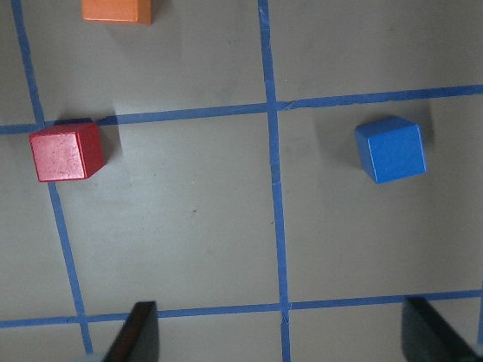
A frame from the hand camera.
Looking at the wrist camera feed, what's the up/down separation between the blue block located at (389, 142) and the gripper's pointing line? 53 mm up
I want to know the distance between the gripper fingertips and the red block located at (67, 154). 295 mm
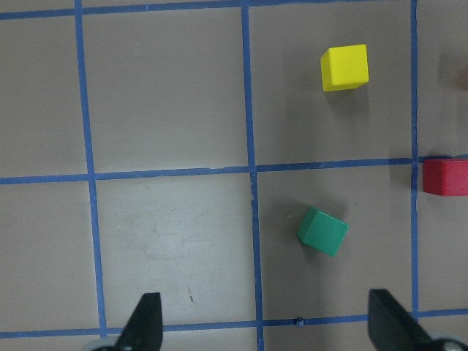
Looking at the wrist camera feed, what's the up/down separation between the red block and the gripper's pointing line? 25 mm up
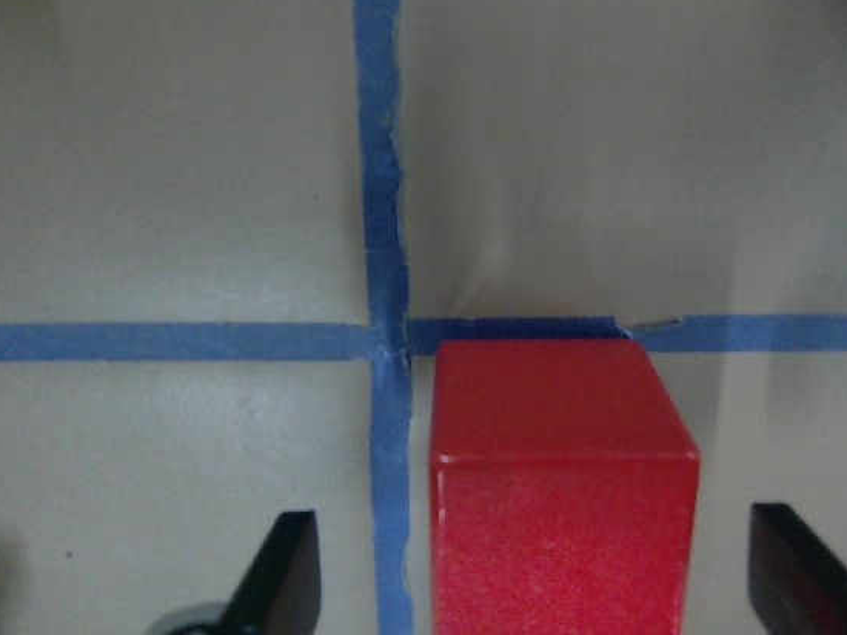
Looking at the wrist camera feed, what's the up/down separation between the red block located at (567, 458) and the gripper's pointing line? 26 mm up
